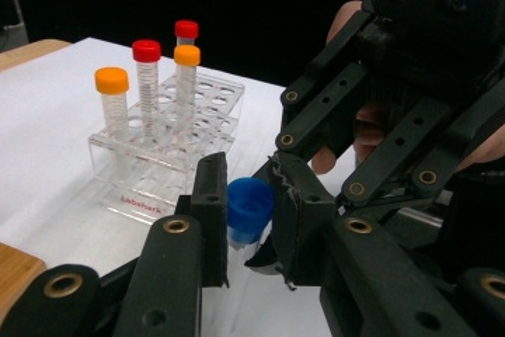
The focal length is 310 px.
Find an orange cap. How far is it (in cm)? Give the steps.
Pixel: (111, 80)
Edges: (96, 80), (128, 80)
Span in the image = 128 - 96 = 32 px
Actual span: about 2.0 cm
Distance = focal length * actual span / span in the image = 310 * 2.0 / 32 = 19.4 cm
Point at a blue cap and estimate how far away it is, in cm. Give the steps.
Pixel: (250, 193)
Edges: (250, 179), (250, 242)
Span in the image = 242 - 179 = 63 px
Actual span: about 2.0 cm
Distance = focal length * actual span / span in the image = 310 * 2.0 / 63 = 9.8 cm
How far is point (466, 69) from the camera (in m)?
0.11
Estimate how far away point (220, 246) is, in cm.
7.7
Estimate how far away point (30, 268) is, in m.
0.20
